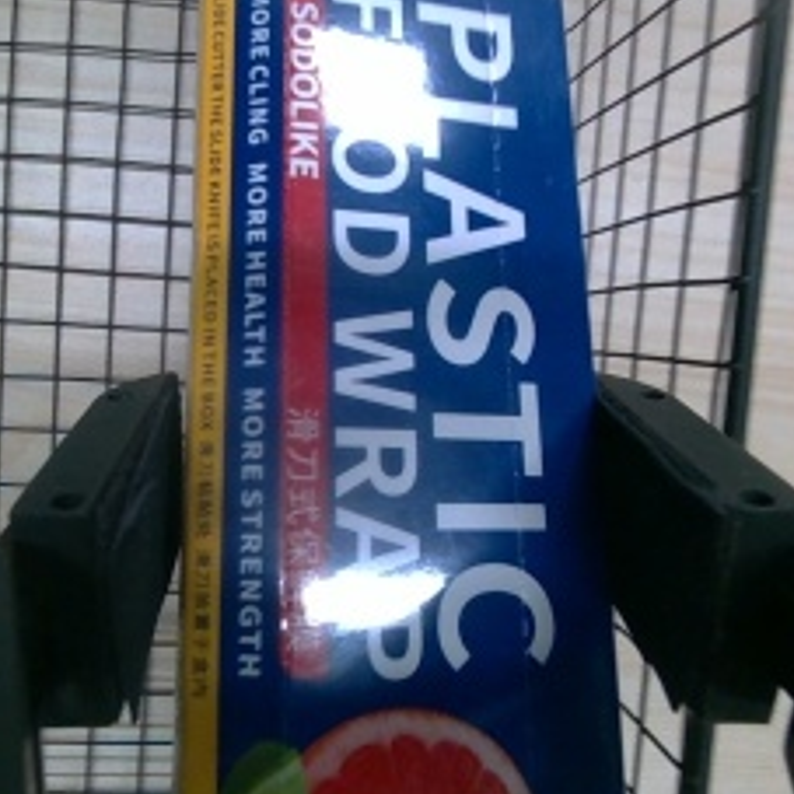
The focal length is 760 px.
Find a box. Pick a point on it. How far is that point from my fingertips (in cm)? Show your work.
Where the fingertips would meet: pixel (369, 432), depth ≈ 11.4 cm
Box: pixel (400, 631), depth ≈ 7.8 cm
Forward = object depth − fingertip depth = 7.8 − 11.4 = -3.6 cm
Right of the fingertips ≈ 0.0 cm
Down from the fingertips ≈ 1.8 cm
Distance = √(forward² + right² + down²) = √((-3.6)² + 0.0² + 1.8²) = 4.0 cm
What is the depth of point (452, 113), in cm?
9.2
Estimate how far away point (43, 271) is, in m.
0.181
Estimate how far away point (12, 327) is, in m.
0.181
